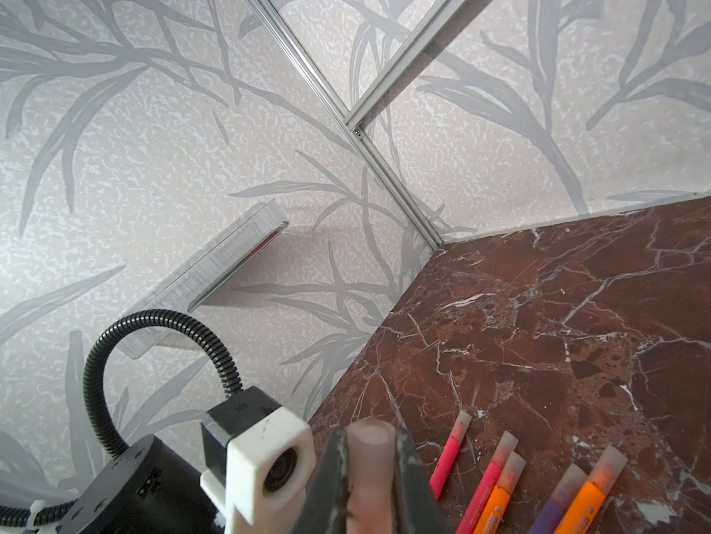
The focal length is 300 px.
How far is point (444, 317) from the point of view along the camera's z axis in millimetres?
581

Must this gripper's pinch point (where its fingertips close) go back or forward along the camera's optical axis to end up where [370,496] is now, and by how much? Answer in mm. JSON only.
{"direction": "back", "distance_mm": 29}

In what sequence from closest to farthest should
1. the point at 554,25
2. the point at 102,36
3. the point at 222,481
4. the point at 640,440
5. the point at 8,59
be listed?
1. the point at 222,481
2. the point at 640,440
3. the point at 554,25
4. the point at 8,59
5. the point at 102,36

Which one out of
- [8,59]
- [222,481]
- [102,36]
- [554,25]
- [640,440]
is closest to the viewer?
[222,481]

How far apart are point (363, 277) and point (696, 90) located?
640 millimetres

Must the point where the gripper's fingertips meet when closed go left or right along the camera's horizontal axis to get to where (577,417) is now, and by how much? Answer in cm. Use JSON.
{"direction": "right", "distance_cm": 22.4}

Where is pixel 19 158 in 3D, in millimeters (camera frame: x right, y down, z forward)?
(-582, -177, 544)

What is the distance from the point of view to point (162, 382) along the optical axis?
0.617 meters

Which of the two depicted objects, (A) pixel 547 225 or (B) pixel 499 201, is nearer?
(A) pixel 547 225

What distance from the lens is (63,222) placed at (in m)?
0.565

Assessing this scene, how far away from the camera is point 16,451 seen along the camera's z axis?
0.529 meters

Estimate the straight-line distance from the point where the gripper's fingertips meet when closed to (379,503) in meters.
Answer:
0.031

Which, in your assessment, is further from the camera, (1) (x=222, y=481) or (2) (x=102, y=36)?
(2) (x=102, y=36)

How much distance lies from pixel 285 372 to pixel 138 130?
56.5 centimetres

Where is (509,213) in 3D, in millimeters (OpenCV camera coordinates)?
(340, -109, 649)

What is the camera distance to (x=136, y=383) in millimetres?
599

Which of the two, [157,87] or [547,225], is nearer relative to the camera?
[547,225]

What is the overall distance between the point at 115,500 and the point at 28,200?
627 millimetres

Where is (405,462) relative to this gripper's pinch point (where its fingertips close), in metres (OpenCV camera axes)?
(0.010, -0.007, -0.023)

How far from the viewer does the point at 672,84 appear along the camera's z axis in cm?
35.5

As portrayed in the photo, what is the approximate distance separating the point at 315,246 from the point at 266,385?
326 millimetres

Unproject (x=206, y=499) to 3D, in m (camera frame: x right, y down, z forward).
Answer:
(-0.096, 0.141, 0.196)

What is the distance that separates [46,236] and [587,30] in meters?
0.896

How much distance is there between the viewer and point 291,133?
2.432 feet

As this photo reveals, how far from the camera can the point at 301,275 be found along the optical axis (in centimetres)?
73.8

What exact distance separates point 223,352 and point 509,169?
0.593m

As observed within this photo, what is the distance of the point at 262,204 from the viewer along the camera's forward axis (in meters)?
0.677
